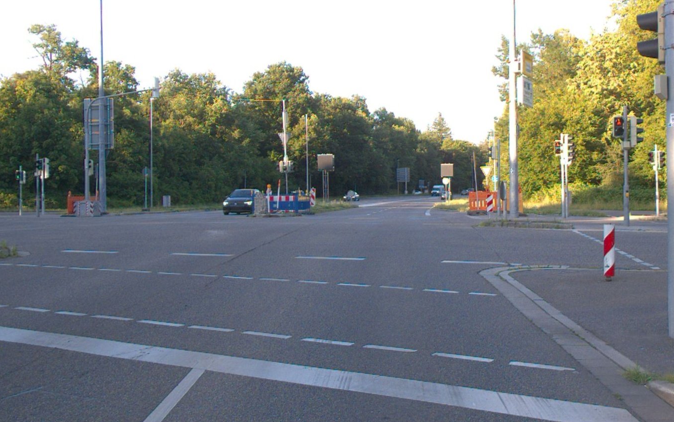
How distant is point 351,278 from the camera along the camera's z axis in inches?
495

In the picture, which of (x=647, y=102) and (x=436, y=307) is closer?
(x=436, y=307)

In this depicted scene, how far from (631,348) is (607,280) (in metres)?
4.75

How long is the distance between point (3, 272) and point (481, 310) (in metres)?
9.23

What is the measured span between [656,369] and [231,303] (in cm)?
556

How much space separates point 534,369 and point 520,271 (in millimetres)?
7129

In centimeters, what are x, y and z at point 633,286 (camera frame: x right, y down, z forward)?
(416, 101, 1110)

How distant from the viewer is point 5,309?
10.1 meters

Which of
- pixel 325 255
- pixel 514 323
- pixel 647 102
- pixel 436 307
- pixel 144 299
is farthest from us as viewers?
pixel 647 102

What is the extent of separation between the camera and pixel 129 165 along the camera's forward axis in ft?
268

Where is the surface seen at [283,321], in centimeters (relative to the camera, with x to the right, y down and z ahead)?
(-58, 115, 890)

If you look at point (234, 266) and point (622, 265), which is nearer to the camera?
point (622, 265)

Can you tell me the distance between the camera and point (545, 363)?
22.0 ft

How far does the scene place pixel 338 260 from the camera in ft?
50.8

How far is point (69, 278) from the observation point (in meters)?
13.5

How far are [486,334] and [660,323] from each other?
1902 mm

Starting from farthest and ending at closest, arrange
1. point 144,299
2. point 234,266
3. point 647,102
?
point 647,102 → point 234,266 → point 144,299

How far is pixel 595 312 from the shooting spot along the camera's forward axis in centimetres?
912

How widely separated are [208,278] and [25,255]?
735cm

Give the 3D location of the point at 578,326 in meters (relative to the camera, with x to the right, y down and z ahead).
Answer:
(2.57, 1.17, 8.45)

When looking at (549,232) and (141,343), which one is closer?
(141,343)

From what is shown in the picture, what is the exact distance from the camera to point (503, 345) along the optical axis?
7.48 m

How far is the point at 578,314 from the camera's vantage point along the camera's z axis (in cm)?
923
